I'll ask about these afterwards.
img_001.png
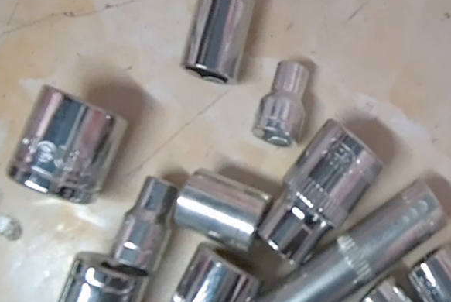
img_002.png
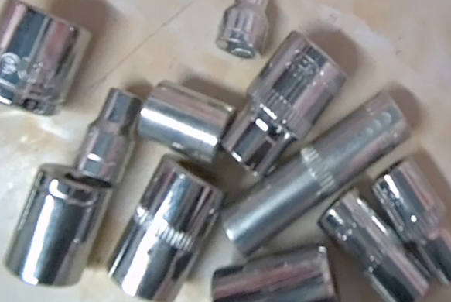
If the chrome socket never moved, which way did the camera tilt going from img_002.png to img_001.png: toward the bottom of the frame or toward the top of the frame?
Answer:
toward the top of the frame
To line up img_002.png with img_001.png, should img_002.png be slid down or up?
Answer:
down
